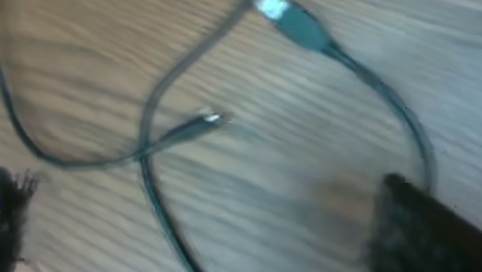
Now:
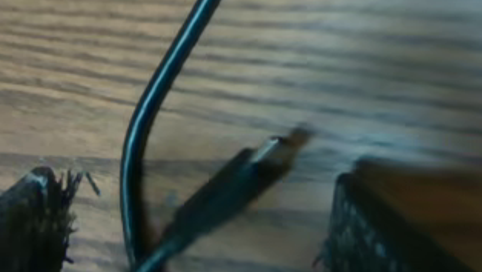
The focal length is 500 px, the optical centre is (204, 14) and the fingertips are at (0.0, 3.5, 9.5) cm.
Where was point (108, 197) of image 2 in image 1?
[136, 117]
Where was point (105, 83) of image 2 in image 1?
[145, 64]
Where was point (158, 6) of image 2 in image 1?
[181, 37]
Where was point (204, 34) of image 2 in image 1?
[200, 58]
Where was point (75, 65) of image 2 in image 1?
[132, 50]
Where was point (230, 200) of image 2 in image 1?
[190, 133]
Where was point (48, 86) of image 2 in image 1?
[114, 54]
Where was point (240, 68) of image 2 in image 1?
[211, 78]
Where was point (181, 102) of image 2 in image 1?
[181, 84]
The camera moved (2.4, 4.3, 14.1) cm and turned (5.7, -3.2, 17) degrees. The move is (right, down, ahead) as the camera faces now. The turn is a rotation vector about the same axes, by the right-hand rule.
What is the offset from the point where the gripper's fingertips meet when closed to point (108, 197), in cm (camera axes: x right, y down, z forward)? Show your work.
In image 1: (136, 117)
Lens distortion: small
Without the rotation = (136, 117) rotated by (-5.7, 3.2, -17) degrees = (204, 181)
Shift in x = 204 − 108 = 96 px
Pixels from centre = 204 − 204 = 0 px
Depth = (focal length × move right − pixels from centre × move ahead) ÷ shift = (500 × 2.4 − 0 × 14.1) ÷ 96 = (1200 − 0) ÷ 96 = 1200 ÷ 96 = 12.5 cm
Right of the camera = (x − centre x) × depth ÷ focal length = (108 − 204) × 12.5 ÷ 500 = -2.4 cm
Down from the camera = (y − centre y) × depth ÷ focal length = (197 − 14) × 12.5 ÷ 500 = 4.6 cm
From the fingertips = (right, down, depth) − fingertips = (-2.4, 4.6, 12.5) − (0.0, 3.5, 9.5) = (-2.4, 1.1, 3.0) cm
If I closed now, would that point be between the fingertips? no
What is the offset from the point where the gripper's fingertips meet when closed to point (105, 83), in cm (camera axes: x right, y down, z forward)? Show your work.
In image 1: (145, 64)
Lens distortion: small
Without the rotation = (145, 64) rotated by (-5.7, 3.2, -17) degrees = (197, 125)
Shift in x = 197 − 105 = 92 px
Pixels from centre = 197 − 204 = -7 px
Depth = (focal length × move right − pixels from centre × move ahead) ÷ shift = (500 × 2.4 − (-7) × 14.1) ÷ 92 = (1200 − (-98.7)) ÷ 92 = 1298.7 ÷ 92 = 14.1 cm
Right of the camera = (x − centre x) × depth ÷ focal length = (105 − 204) × 14.1 ÷ 500 = -2.8 cm
Down from the camera = (y − centre y) × depth ÷ focal length = (83 − 14) × 14.1 ÷ 500 = 1.9 cm
From the fingertips = (right, down, depth) − fingertips = (-2.8, 1.9, 14.1) − (0.0, 3.5, 9.5) = (-2.8, -1.6, 4.6) cm
If I closed now, would that point be between the fingertips? no
